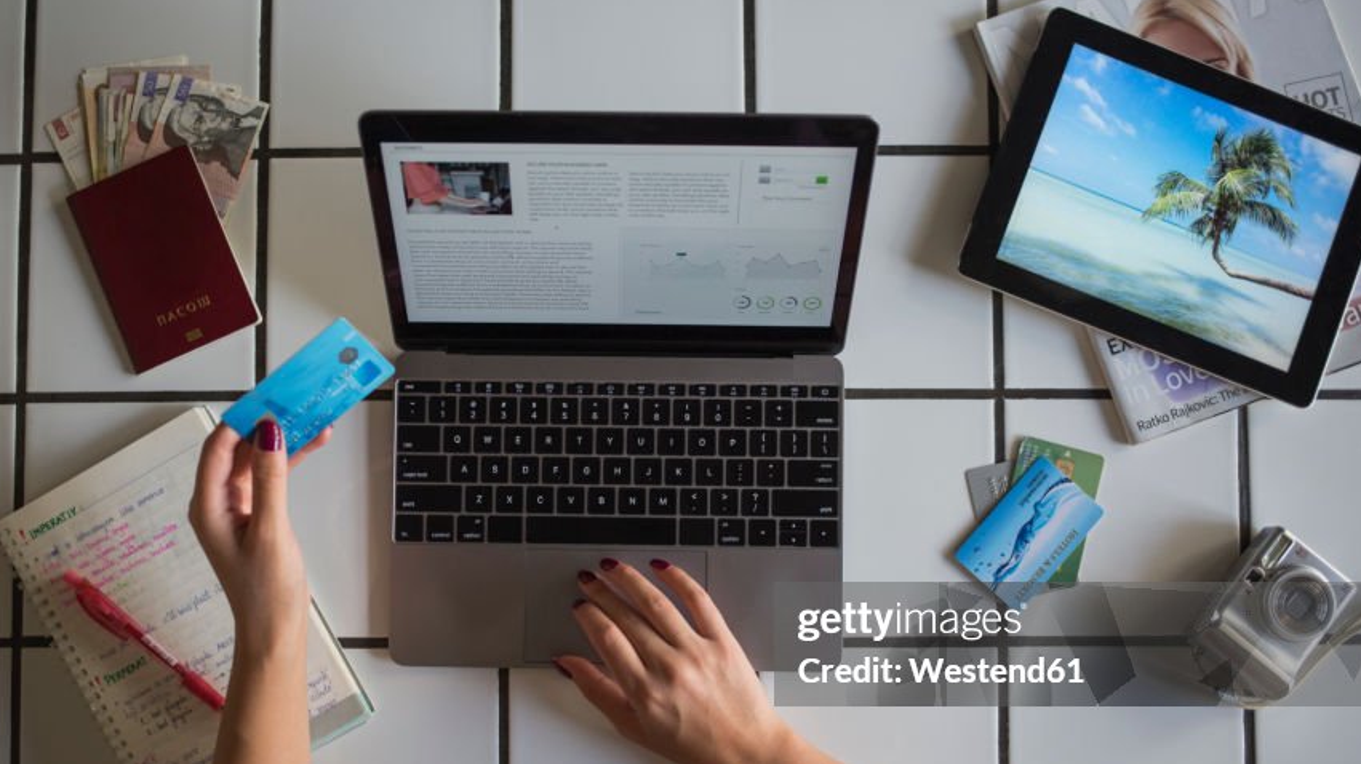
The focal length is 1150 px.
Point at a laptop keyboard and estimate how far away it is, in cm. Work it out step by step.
Pixel: (616, 462)
Edges: (397, 462), (838, 465)
Span in pixels = sqrt((838 - 397)^2 + (465 - 462)^2) = 441 px
True span ≈ 26.4 cm
Distance = focal length * true span / span in pixels = 1150 * 26.4 / 441 = 68.8 cm
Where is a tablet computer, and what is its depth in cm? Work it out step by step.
Pixel: (1177, 208)
Edges: (1008, 130), (1352, 283)
Span in pixels = sqrt((1352 - 1008)^2 + (283 - 130)^2) = 376 px
True span ≈ 22.8 cm
Distance = focal length * true span / span in pixels = 1150 * 22.8 / 376 = 69.7 cm
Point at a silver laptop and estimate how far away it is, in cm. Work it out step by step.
Pixel: (610, 363)
Edges: (501, 662), (702, 117)
Span in pixels = sqrt((702 - 501)^2 + (662 - 117)^2) = 581 px
True span ≈ 34.5 cm
Distance = focal length * true span / span in pixels = 1150 * 34.5 / 581 = 68.3 cm
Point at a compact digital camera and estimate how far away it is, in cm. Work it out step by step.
Pixel: (1273, 616)
Edges: (1235, 696), (1307, 547)
Span in pixels = sqrt((1307 - 1235)^2 + (696 - 547)^2) = 165 px
True span ≈ 9.6 cm
Distance = focal length * true span / span in pixels = 1150 * 9.6 / 165 = 66.9 cm
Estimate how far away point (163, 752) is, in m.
0.688
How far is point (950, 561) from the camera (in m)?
0.703
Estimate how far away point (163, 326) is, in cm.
70.7
